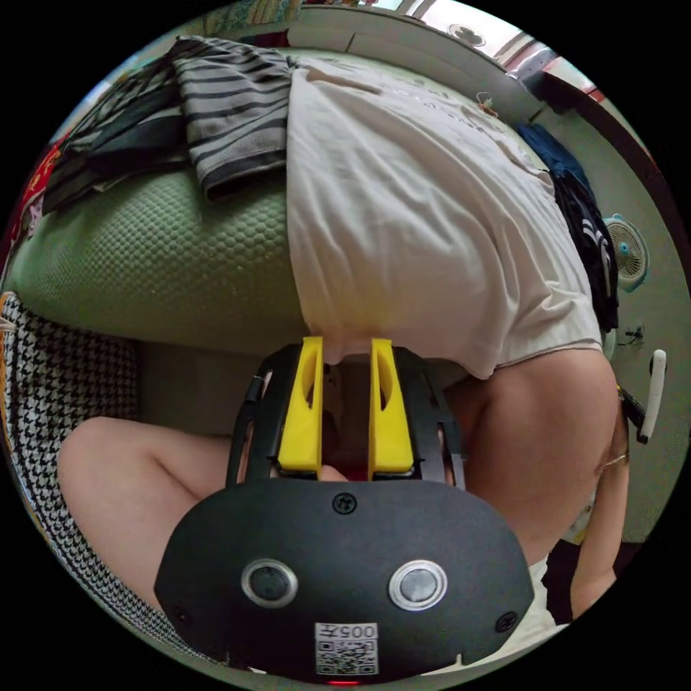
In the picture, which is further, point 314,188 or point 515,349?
point 515,349

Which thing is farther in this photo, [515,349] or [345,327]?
[515,349]

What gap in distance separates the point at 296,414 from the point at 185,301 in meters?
0.129

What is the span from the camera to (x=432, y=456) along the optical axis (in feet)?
0.211

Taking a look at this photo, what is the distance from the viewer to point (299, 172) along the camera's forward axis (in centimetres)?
9.9

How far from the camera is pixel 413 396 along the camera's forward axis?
86 mm

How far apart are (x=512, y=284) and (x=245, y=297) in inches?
8.40

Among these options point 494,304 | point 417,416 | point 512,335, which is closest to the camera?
point 417,416

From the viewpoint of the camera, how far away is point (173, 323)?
0.437 feet

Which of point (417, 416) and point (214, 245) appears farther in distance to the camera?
point (214, 245)

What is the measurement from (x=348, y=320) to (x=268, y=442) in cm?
9.1

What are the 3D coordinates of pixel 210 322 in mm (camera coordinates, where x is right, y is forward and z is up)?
(-109, 138, 24)

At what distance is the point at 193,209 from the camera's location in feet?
0.323

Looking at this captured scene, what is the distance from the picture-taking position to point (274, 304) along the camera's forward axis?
13.2cm

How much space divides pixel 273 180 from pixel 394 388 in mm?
154

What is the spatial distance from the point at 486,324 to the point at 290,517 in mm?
183

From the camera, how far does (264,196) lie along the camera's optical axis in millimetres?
106

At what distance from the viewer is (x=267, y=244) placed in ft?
0.367

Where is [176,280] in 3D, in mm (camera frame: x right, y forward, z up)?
(-126, 111, 53)

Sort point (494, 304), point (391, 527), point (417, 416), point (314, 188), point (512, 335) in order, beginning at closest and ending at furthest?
point (391, 527) < point (417, 416) < point (314, 188) < point (494, 304) < point (512, 335)

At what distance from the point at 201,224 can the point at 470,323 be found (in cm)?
21.9

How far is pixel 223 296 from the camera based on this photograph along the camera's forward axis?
0.125 m

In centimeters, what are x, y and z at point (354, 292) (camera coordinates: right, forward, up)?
(0.4, 12.4, 3.8)
